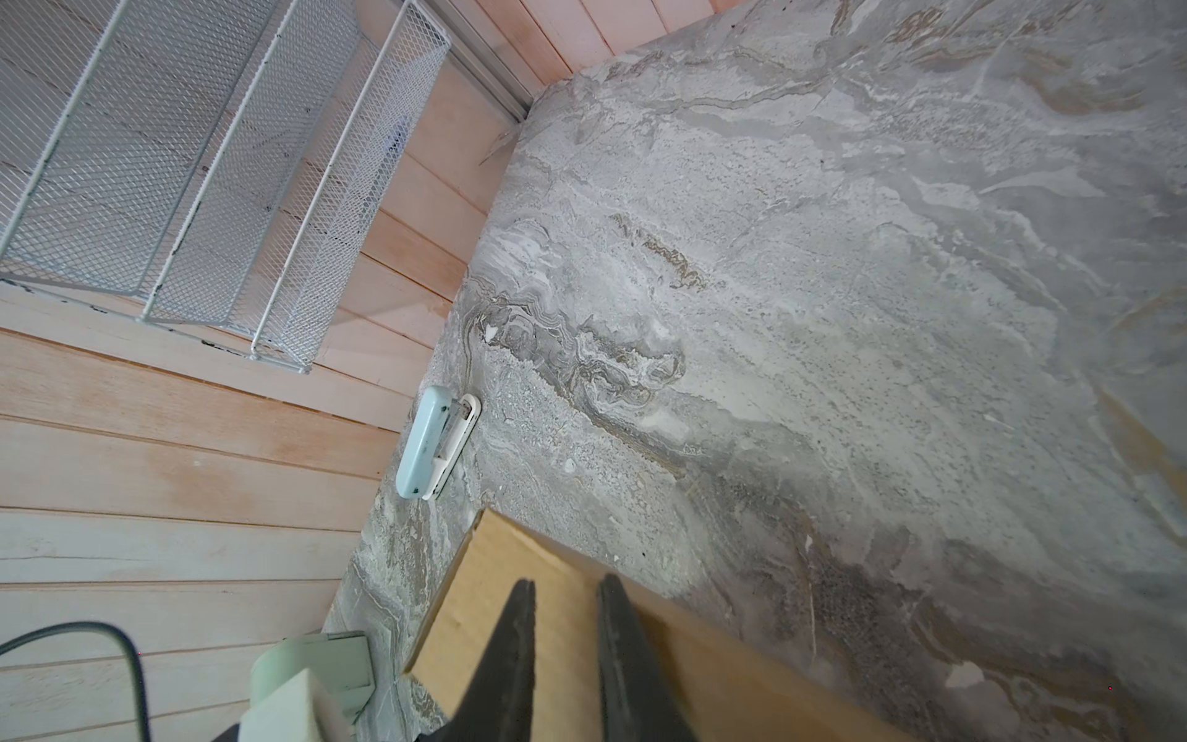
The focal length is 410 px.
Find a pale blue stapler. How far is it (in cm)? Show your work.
Location: (438, 444)
Endpoints: (409, 499), (454, 397)
Size in pixels = sqrt((454 - 409)^2 + (499 - 397)^2) = 111 px
Actual size ≈ 10.1 cm
Distance from the camera = focal length * actual size / size in pixels = 410 * 10.1 / 111 = 37.3 cm
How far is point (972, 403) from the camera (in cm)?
17.9
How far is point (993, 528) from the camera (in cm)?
16.4
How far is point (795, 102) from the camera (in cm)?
28.5
